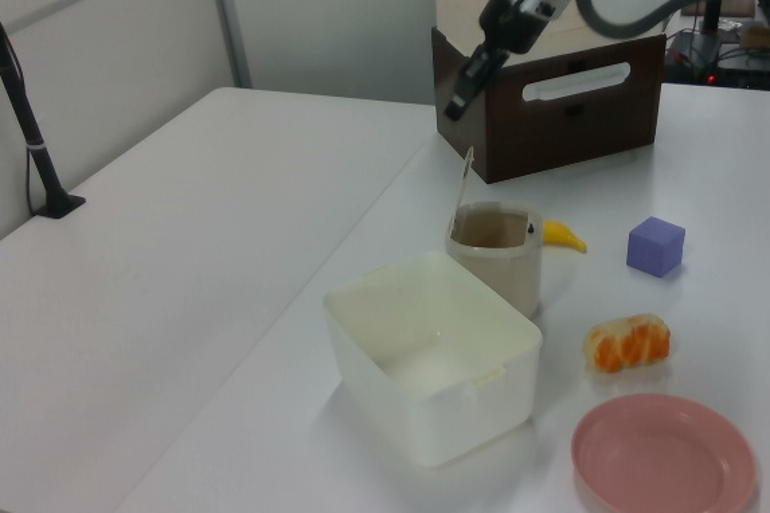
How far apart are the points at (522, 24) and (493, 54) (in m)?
0.050
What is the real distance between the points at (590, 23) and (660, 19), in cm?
7.2
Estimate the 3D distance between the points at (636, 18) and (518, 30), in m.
0.179
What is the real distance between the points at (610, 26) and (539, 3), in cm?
12.8
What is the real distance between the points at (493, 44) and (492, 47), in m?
0.004
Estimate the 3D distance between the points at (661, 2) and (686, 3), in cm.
2.4
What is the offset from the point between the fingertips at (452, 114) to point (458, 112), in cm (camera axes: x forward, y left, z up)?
-1.4, -0.8, 0.0
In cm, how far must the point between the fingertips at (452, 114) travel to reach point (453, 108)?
1.9
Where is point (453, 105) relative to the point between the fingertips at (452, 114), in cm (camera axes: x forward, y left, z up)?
-2.2, -0.1, 0.7
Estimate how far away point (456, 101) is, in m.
1.071
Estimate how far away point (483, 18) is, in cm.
99.2
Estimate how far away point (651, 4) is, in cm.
82.1
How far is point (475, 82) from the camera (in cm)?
99.6
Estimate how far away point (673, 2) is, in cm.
82.0
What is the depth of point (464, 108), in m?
1.078
